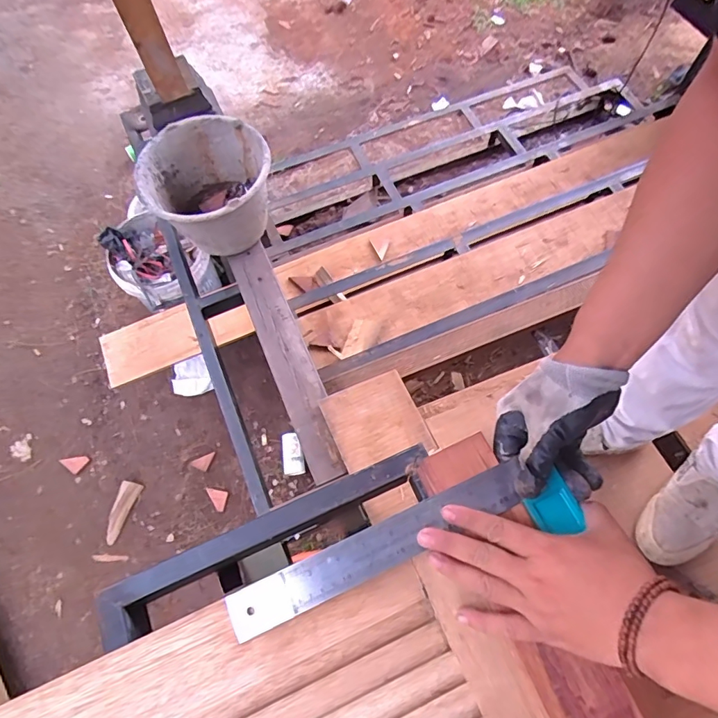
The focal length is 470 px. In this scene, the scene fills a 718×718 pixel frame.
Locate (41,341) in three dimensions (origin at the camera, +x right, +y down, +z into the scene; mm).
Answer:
(-1088, -61, 1613)

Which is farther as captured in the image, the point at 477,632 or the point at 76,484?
the point at 76,484

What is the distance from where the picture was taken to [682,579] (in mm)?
830

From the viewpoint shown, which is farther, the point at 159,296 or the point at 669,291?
the point at 159,296

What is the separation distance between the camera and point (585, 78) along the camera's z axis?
225.6cm

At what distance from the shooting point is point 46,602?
4.573 feet

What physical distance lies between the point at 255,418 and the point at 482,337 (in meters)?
0.87

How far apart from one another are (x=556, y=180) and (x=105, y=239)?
1.47 m

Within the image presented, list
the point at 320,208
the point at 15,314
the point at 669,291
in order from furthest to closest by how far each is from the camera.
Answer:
1. the point at 320,208
2. the point at 15,314
3. the point at 669,291

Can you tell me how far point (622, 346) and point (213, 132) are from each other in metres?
0.96

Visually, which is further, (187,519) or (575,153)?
(575,153)

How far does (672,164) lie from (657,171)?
0.01 meters

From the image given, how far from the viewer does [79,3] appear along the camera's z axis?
1701 millimetres

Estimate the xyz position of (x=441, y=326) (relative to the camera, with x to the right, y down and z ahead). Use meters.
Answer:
(0.207, -0.081, 1.183)

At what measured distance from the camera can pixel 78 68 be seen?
69.61 inches

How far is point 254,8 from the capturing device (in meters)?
2.25

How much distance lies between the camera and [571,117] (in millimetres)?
2060

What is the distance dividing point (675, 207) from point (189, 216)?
812mm

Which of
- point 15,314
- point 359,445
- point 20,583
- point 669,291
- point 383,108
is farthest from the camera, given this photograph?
point 383,108

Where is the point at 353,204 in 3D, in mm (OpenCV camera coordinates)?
(-24, -636, 1938)

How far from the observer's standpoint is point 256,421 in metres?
1.64

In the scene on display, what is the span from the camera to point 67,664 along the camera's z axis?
1.32m

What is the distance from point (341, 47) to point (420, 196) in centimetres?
120.7
